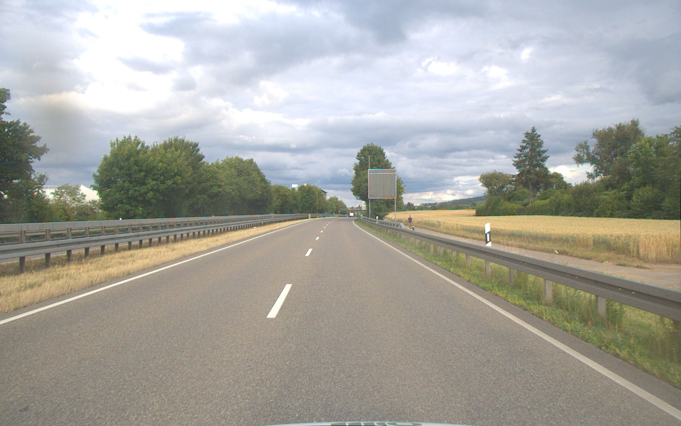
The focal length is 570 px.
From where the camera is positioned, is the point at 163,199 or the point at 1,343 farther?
the point at 163,199

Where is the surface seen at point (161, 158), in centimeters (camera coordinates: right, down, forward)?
(-2064, -540, 6394)

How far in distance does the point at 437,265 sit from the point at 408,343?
33.1ft

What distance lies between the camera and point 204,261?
17053mm

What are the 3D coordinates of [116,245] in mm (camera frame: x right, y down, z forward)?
(-9486, 1430, 23618)

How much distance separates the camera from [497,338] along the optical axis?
271 inches

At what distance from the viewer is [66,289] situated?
1061cm

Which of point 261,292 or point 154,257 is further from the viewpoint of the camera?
point 154,257

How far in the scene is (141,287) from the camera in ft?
37.1

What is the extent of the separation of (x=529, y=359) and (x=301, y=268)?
9.83m

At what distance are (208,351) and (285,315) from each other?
236cm

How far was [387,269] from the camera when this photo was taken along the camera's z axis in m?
15.0

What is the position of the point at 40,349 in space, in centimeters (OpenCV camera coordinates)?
(-327, 143, 613)

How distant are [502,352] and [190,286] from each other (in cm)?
707

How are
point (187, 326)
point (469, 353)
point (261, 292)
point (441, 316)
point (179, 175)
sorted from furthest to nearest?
point (179, 175), point (261, 292), point (441, 316), point (187, 326), point (469, 353)

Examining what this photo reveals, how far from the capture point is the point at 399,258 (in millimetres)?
18599

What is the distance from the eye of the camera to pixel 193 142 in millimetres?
76545

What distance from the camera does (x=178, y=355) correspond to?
6.06 m

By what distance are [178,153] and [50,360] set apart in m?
62.8

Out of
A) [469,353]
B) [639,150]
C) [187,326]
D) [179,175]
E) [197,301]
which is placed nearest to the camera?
[469,353]

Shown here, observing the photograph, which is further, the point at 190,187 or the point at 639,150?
the point at 639,150

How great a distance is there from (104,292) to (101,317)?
8.69 ft

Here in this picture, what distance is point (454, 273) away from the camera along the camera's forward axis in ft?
47.1
